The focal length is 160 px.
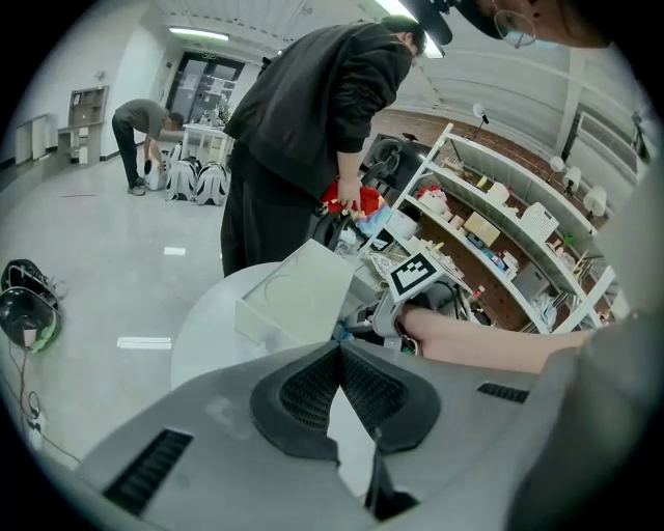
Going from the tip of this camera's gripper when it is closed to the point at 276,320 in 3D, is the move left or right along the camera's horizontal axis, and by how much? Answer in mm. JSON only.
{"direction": "left", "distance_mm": 84}

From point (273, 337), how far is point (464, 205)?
2.283 m

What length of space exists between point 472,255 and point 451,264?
584 mm

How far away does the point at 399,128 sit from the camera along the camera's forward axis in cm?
221.1

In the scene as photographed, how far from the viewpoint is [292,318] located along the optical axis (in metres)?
0.205

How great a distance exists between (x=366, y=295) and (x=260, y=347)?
290 mm

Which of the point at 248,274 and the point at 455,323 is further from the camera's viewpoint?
the point at 248,274

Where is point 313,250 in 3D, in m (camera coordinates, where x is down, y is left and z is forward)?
(-0.034, 0.050, 0.357)

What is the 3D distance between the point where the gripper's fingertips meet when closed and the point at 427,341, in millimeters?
97

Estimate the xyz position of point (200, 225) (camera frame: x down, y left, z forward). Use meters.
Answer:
(-0.357, 1.215, 1.141)

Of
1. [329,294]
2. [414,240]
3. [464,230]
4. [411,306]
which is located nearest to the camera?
[411,306]

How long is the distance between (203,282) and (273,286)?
3.233 feet

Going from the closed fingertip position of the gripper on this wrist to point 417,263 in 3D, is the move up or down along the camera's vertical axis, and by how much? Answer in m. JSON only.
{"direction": "up", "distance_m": 0.055}

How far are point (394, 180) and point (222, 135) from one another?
88.60 inches

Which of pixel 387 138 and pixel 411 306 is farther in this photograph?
pixel 387 138

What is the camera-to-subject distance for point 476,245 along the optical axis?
1.006m

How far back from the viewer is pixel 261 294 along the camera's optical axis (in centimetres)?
21.0

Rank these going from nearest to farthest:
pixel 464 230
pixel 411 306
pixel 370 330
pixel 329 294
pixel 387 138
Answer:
1. pixel 411 306
2. pixel 370 330
3. pixel 329 294
4. pixel 464 230
5. pixel 387 138

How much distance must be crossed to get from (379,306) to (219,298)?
0.265m

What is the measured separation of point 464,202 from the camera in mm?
1523

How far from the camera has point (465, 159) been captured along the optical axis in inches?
52.80

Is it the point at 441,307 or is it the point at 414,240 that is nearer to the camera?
the point at 441,307

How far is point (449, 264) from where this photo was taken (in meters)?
1.261

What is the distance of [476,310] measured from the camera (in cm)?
110.6

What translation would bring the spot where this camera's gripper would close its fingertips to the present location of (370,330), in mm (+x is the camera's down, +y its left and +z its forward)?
(43, -44, 108)

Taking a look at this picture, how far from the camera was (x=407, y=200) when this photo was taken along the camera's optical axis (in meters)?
1.707

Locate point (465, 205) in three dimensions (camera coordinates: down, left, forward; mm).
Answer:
(-723, -1580, 1529)
